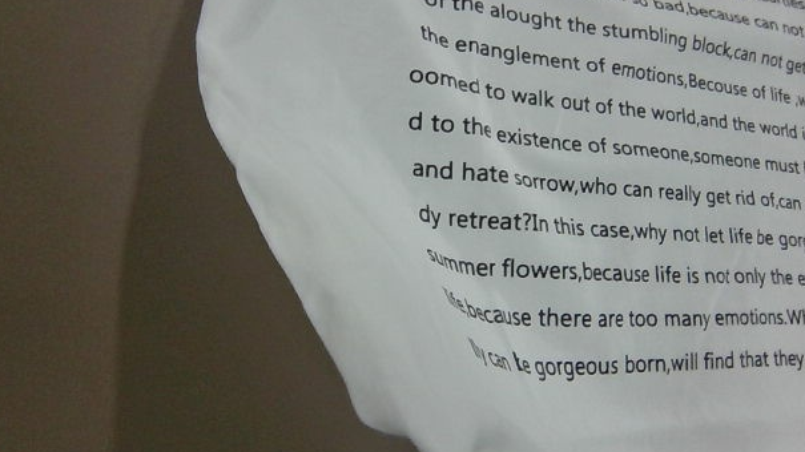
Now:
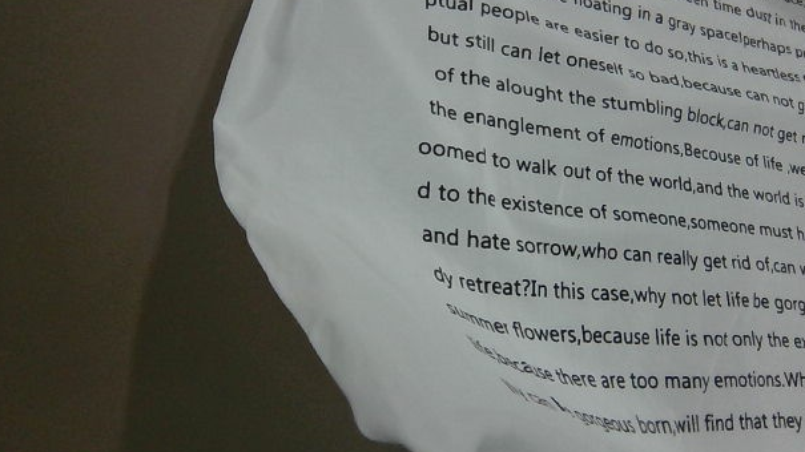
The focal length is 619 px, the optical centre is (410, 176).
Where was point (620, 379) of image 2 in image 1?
[619, 317]
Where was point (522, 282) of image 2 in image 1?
[522, 216]
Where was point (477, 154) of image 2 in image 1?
[470, 84]
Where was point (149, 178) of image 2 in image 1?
[118, 109]
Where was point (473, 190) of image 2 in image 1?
[468, 120]
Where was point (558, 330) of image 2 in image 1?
[559, 266]
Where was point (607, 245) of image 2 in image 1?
[606, 180]
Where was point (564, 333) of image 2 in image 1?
[566, 269]
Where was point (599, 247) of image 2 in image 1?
[598, 183]
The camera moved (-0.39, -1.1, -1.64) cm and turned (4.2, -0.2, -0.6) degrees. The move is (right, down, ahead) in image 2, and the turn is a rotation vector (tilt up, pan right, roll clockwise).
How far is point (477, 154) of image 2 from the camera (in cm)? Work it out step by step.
Match in image 1: (470, 84)
Lens distortion: small
Without the rotation = (470, 84) rotated by (-4.2, 0.2, 0.6) degrees = (472, 131)
Shift in y = 131 - 154 = -23 px
Pixels from centre = 131 - 176 = -45 px
Depth = (focal length * move down - pixels from centre * move ahead) / shift = (619 * (-1.1) - (-45) * (-1.64)) / (-23) = (-680.9 - 73.8) / (-23) = -754.7 / (-23) = 32.8 cm
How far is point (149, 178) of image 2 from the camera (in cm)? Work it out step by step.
Match in image 1: (118, 109)
Lens distortion: small
Without the rotation = (118, 109) rotated by (-4.2, 0.2, 0.6) degrees = (123, 152)
Shift in x = 123 - 149 = -26 px
Pixels from centre = 123 - 410 = -287 px
Depth = (focal length * move right - pixels from centre * move ahead) / shift = (619 * (-0.39) - (-287) * (-1.64)) / (-26) = (-241.41 - 470.68) / (-26) = -712.09 / (-26) = 27.4 cm
